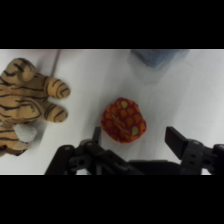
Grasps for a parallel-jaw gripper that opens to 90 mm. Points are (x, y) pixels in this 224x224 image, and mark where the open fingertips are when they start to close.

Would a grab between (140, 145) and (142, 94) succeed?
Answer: No

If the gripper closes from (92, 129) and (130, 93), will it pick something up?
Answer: No

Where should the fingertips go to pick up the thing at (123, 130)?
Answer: [[110, 143], [140, 100]]

